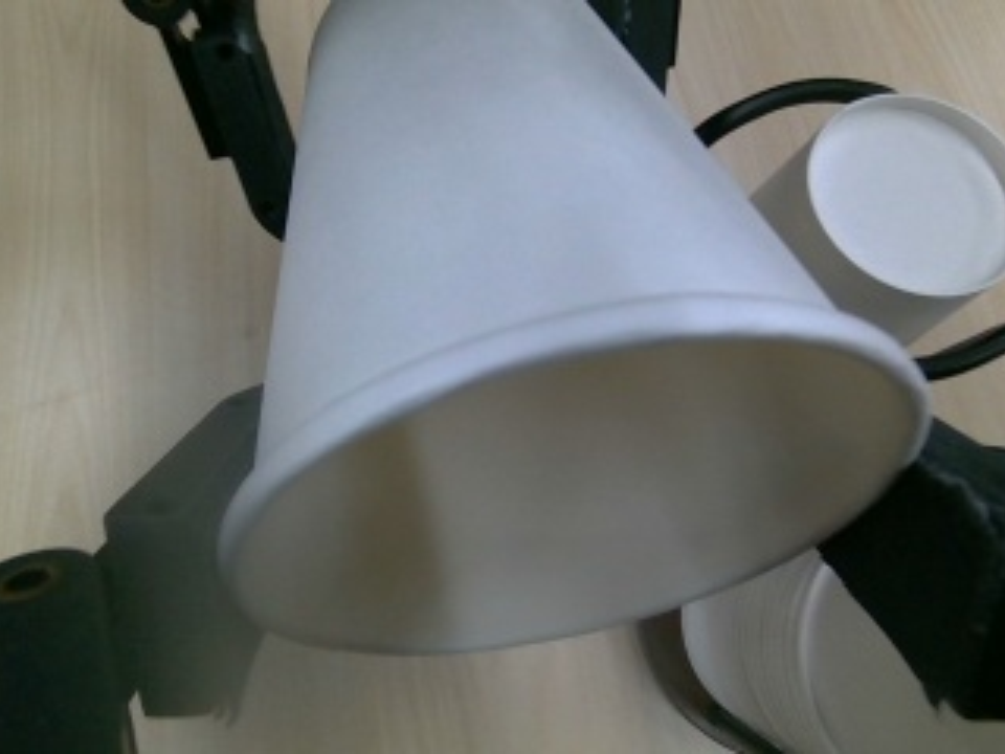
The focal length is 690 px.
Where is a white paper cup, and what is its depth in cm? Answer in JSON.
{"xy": [896, 202], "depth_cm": 16.3}
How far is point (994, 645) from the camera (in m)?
0.07
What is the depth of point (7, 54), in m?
0.34
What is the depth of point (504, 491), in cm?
9.8
